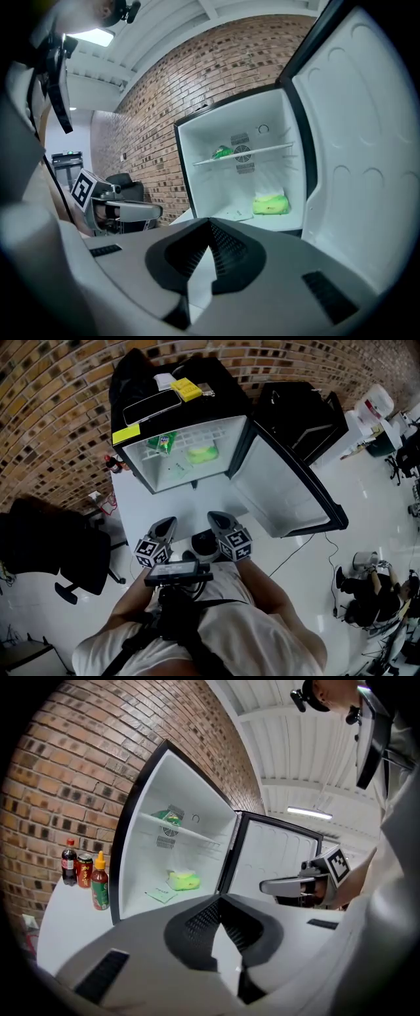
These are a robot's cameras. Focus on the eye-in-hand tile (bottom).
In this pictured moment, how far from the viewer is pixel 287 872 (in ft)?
1.192

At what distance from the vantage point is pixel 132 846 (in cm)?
31.4

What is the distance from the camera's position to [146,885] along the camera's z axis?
314 millimetres

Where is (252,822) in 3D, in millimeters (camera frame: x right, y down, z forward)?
(167, -105, 427)

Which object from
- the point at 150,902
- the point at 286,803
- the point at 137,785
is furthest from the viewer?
the point at 286,803

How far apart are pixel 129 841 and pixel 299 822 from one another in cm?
417.4

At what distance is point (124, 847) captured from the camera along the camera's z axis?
15.4 cm

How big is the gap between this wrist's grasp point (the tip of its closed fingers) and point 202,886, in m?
0.408

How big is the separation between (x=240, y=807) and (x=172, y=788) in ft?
3.755

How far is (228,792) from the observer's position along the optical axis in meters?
0.978

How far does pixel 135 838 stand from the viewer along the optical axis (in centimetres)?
32.0

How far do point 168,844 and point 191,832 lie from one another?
16.9 centimetres

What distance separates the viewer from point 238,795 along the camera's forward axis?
117.9 cm

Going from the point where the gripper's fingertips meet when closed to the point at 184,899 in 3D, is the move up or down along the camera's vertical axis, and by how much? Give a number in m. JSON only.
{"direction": "down", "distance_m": 0.154}

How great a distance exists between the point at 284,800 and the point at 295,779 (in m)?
0.878

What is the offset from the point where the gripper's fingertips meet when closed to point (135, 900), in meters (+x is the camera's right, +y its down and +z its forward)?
(-0.247, 0.111, 0.114)

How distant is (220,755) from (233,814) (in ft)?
2.502

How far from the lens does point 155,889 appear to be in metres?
0.312

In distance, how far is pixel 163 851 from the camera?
0.426 metres

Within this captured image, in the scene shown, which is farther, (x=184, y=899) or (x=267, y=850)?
(x=267, y=850)

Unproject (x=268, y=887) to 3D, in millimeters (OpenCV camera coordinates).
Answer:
(103, 84, 171)

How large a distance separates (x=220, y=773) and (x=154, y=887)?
1005mm

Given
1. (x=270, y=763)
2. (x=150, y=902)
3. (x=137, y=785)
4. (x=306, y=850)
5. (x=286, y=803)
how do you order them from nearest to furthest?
(x=137, y=785), (x=150, y=902), (x=306, y=850), (x=270, y=763), (x=286, y=803)

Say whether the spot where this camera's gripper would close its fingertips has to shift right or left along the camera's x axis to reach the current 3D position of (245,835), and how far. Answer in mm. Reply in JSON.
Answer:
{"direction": "right", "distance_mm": 124}

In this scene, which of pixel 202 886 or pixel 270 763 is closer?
pixel 202 886

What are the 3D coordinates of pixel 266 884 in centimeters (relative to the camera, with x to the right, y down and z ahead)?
(10.0, 7.8, 17.5)

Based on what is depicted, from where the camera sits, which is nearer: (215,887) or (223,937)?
(223,937)
